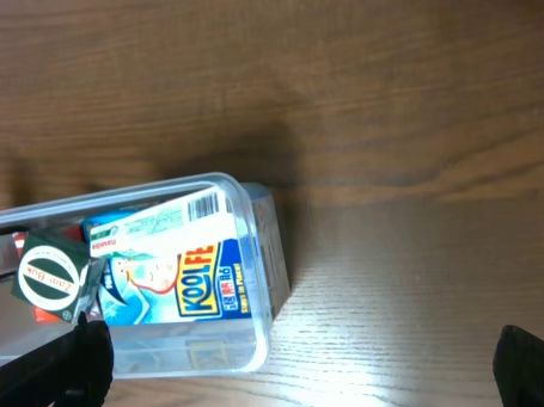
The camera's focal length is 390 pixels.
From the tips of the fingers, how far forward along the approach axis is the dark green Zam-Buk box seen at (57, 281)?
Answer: Around 196 mm to go.
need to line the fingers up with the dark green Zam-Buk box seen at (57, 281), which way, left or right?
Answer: Left, as far as I can tell.
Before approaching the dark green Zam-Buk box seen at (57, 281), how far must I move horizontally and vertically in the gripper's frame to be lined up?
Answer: The gripper should go 206 mm to the left and 114 mm down.
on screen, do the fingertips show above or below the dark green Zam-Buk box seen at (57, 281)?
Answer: In the picture, the fingertips are below the dark green Zam-Buk box seen at (57, 281).
